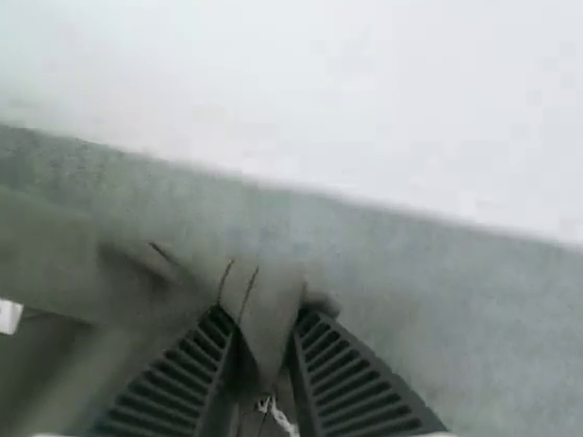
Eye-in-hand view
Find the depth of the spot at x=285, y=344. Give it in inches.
5 inches from the camera.

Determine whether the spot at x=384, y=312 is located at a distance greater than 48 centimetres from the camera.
no

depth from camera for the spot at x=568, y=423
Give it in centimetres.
Close to 31 centimetres.

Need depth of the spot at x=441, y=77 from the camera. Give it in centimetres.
The depth is 31 centimetres.

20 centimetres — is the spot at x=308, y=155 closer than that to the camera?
no

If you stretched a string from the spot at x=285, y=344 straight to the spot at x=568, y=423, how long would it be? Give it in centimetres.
29 centimetres

